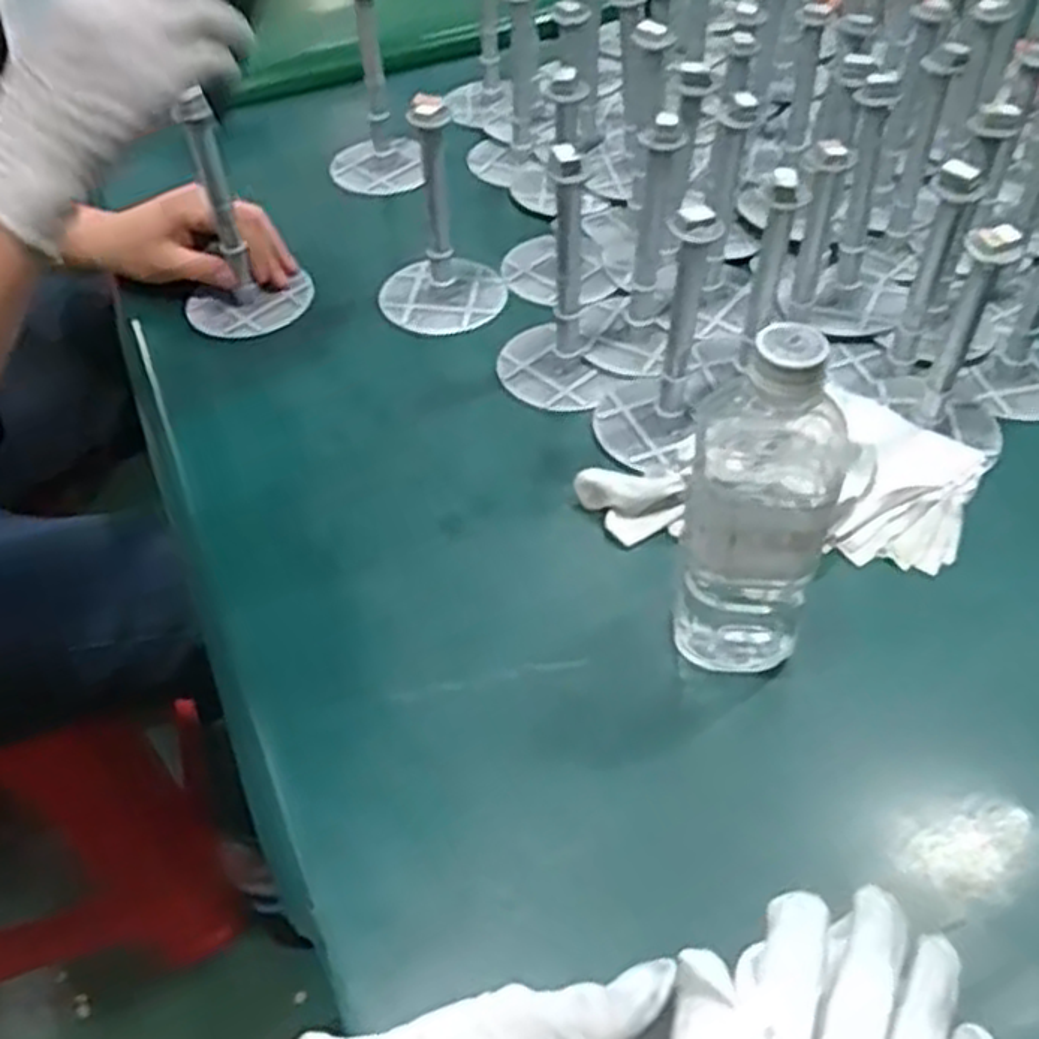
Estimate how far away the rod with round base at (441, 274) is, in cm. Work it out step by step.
Endpoints: (444, 100), (406, 332)
Actual size ≈ 16.4 cm
Apparent size = √((444 - 406)² + (332 - 100)²) = 235 px
Focal length ≈ 1020 px
Depth = focal length · actual size / apparent size = 1020 · 16.4 / 235 = 71.2 cm
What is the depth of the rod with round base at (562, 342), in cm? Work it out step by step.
Endpoints: (557, 145), (557, 413)
Actual size ≈ 17.2 cm
Apparent size = 413 - 145 = 268 px
Depth = focal length · actual size / apparent size = 1020 · 17.2 / 268 = 65.5 cm
